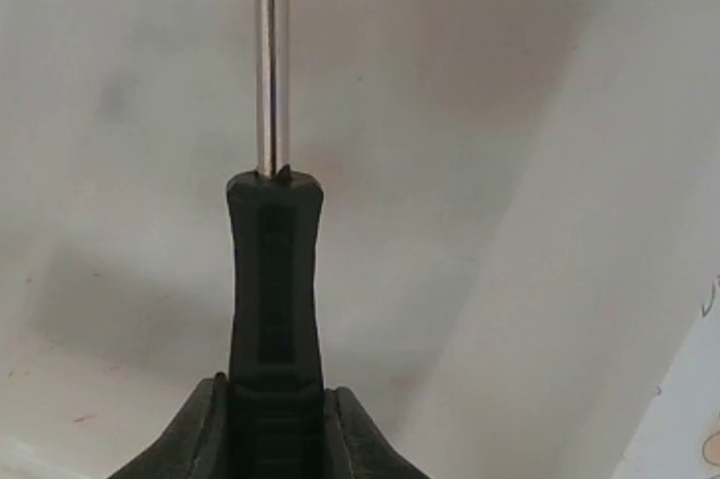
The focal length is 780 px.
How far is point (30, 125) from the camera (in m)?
0.185
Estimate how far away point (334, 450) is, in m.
0.116
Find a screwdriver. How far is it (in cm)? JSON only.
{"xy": [275, 202], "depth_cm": 12.1}
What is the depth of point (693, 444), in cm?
20.6
